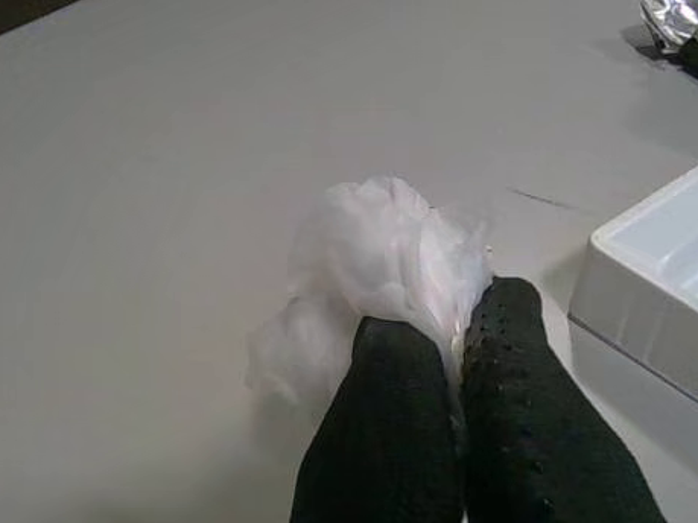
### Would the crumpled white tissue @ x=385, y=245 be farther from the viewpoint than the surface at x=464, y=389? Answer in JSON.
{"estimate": true}

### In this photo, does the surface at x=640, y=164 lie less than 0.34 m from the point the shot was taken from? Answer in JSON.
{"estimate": true}

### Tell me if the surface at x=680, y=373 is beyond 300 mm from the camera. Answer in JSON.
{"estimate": false}

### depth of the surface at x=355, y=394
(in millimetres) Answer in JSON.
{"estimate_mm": 70}

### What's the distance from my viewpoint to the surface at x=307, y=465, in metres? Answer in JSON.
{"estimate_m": 0.068}

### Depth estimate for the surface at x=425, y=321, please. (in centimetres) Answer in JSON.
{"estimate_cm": 8.3}

